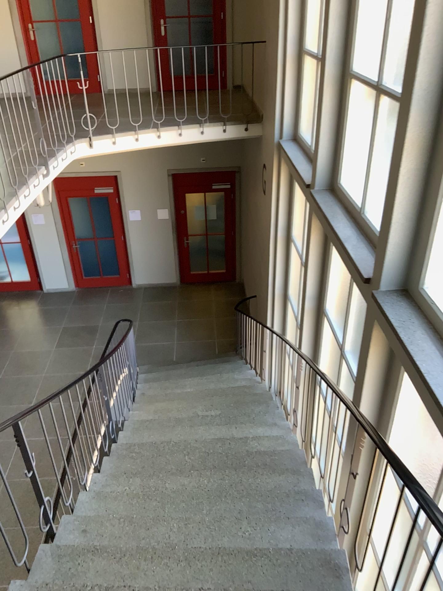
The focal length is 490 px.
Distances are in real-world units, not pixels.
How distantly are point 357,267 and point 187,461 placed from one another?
2017 millimetres

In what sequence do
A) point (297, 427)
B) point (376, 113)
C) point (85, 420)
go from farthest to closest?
point (297, 427)
point (85, 420)
point (376, 113)

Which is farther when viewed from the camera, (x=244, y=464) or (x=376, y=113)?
(x=244, y=464)

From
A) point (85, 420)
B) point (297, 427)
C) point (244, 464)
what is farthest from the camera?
point (297, 427)

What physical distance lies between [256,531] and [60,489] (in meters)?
1.19

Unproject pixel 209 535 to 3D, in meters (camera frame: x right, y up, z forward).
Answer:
(-0.06, -1.40, 2.80)

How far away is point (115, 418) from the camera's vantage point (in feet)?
15.3

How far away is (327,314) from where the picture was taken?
4.29 metres

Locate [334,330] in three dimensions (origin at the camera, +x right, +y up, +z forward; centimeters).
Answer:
(98, -35, 425)

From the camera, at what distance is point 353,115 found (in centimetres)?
364

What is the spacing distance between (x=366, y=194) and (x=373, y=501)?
1986 mm

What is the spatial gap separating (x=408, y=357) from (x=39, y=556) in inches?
82.3

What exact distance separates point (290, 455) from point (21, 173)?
130 inches

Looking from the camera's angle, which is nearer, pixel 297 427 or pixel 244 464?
pixel 244 464

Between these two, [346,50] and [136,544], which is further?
[346,50]

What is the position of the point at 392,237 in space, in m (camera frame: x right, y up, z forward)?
(0.91, 0.27, 2.60)

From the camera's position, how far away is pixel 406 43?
239 cm

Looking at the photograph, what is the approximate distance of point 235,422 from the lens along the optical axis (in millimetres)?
4727

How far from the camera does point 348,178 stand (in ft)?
12.2

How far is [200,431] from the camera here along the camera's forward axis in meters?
4.50

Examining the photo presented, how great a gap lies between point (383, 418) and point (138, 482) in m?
1.75

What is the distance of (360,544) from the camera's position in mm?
2426

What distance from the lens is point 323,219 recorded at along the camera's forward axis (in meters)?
3.96
